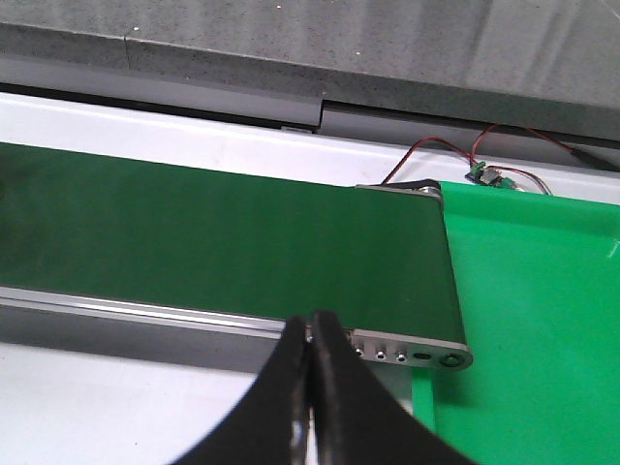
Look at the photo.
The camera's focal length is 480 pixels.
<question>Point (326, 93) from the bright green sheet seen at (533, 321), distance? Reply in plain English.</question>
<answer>The vector from point (326, 93) to the bright green sheet seen at (533, 321) has a length of 0.312 m.</answer>
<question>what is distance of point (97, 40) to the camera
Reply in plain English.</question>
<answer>The camera is separated from point (97, 40) by 0.519 m.</answer>
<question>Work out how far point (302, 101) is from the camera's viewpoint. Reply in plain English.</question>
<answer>Point (302, 101) appears at a camera distance of 0.556 m.</answer>
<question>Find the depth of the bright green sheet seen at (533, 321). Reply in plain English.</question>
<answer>The bright green sheet seen at (533, 321) is at a depth of 0.405 m.</answer>
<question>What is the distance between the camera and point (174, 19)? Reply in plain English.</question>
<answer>Judging by eye, point (174, 19) is 0.572 m from the camera.</answer>
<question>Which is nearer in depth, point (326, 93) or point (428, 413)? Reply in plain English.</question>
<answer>Of point (326, 93) and point (428, 413), the shallower in depth is point (428, 413).</answer>
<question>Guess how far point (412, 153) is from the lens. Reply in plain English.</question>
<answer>Point (412, 153) lies at roughly 0.575 m from the camera.</answer>
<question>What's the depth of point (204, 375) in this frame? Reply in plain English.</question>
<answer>From where the picture was taken, point (204, 375) is about 0.349 m away.</answer>
